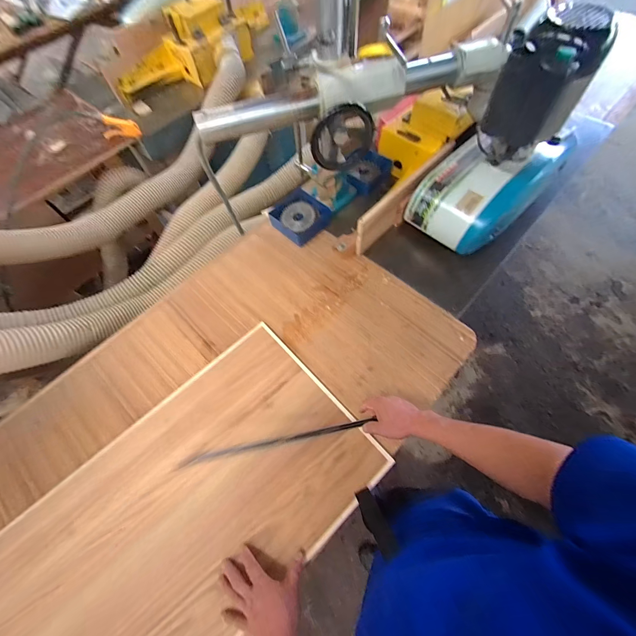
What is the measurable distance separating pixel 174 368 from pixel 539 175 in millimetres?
1157

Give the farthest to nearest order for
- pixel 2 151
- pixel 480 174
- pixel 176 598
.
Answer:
pixel 2 151, pixel 480 174, pixel 176 598

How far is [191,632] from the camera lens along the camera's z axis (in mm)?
560

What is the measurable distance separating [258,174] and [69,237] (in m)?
1.193

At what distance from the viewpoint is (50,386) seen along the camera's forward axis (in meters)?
0.802

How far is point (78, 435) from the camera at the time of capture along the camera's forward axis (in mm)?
740

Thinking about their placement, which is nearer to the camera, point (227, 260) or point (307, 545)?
point (307, 545)

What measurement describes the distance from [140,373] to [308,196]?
752mm

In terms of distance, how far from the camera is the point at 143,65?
4.641ft

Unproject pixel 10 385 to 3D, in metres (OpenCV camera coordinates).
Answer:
(-1.689, 0.372, 1.627)

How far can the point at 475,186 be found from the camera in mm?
822

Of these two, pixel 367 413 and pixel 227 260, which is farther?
pixel 227 260

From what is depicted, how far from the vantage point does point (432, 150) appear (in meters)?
0.992

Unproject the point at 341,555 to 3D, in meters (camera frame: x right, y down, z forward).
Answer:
(0.103, 1.050, 1.307)

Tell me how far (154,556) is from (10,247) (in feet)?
4.161

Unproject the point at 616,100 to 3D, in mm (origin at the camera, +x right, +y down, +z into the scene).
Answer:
(1436, -1048, 1427)

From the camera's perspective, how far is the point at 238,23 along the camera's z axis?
1.506m

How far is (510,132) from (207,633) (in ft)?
4.065

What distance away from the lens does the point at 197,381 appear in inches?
29.92

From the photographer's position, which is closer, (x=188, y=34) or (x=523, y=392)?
(x=188, y=34)

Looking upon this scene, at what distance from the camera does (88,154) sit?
4.095ft

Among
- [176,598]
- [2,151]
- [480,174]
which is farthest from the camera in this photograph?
[2,151]

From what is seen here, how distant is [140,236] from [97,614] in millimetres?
2012
